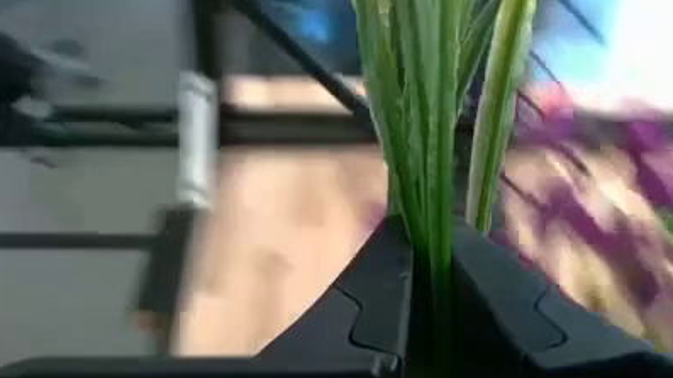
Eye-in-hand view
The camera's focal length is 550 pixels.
Guess how far the spot at (192,105) is from the lens. Answer in m. Roughly is fine.
The picture puts the spot at (192,105) at a depth of 0.66 m.
Are the camera and the spot at (317,221) separated by more than 1 m?
no
what depth is the spot at (289,31) at
Answer in m. Roughly is fine.
The spot at (289,31) sits 0.64 m from the camera.
please estimate depth for the spot at (339,180)
Answer in m. Roughly is fine.
The distance from the camera to the spot at (339,180) comes out to 0.69 m.
The spot at (572,307) — depth, in m? Roughly is fine.
Along the camera's viewing axis, the spot at (572,307) is 0.07 m out.
Estimate the distance from the camera to the spot at (294,165). Answer in m. Roughly is fine.
The distance from the camera to the spot at (294,165) comes out to 0.71 m.
